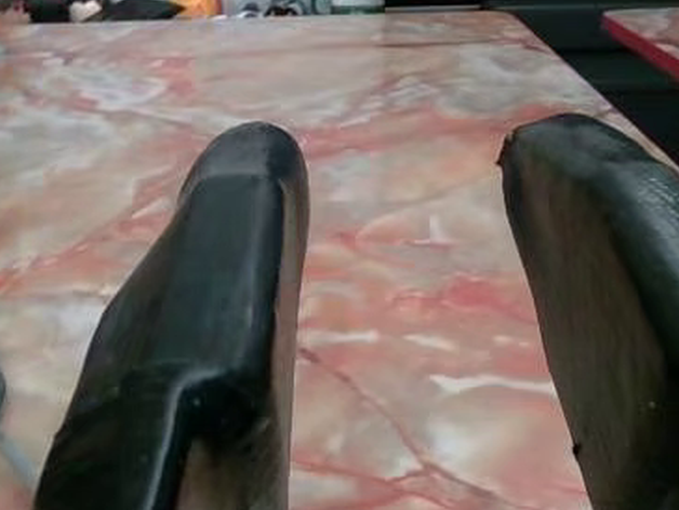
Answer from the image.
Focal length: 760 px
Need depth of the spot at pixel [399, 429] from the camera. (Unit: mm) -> 288
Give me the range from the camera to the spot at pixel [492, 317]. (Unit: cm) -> 34.4
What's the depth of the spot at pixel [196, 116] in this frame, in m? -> 0.577
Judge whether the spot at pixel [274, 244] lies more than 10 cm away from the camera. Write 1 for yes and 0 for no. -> 0
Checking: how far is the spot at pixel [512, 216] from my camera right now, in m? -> 0.102
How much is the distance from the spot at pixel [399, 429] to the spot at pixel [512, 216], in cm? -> 19.8
